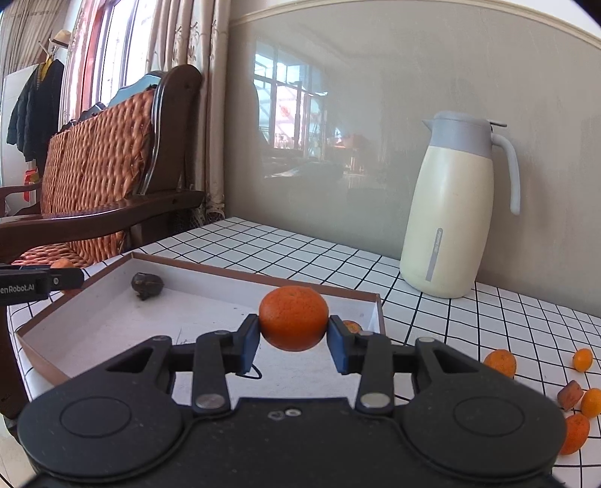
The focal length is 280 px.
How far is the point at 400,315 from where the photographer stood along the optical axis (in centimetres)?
34.0

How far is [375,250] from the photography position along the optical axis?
561 millimetres

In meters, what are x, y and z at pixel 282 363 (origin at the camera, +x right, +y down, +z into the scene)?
(-0.010, 0.102, 0.252)

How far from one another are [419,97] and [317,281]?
15.13 inches

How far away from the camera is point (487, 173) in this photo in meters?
0.311

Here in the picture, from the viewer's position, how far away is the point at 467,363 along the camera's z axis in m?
0.069

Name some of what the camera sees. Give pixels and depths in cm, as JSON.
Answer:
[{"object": "checked table", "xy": [488, 312], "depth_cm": 34.1}, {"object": "cream thermos jug", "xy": [456, 210], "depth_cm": 33.2}, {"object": "dark chestnut", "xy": [147, 285], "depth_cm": 31.4}, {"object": "mandarin", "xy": [293, 317], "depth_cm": 13.2}]

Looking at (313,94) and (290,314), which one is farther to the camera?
(313,94)

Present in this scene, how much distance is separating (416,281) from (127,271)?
1.367 feet

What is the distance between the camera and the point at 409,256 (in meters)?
0.403

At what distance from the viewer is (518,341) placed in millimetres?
272

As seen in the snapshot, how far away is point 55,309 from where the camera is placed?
0.219m

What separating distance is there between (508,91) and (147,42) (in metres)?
1.020

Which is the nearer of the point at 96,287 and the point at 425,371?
the point at 425,371

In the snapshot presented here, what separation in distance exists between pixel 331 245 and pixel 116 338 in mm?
419

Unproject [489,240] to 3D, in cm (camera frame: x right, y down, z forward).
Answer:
(36.1, -2.8, 42.6)

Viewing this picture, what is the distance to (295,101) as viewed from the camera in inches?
21.95

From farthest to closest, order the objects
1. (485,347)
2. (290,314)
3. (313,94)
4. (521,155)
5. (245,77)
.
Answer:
1. (245,77)
2. (313,94)
3. (521,155)
4. (485,347)
5. (290,314)
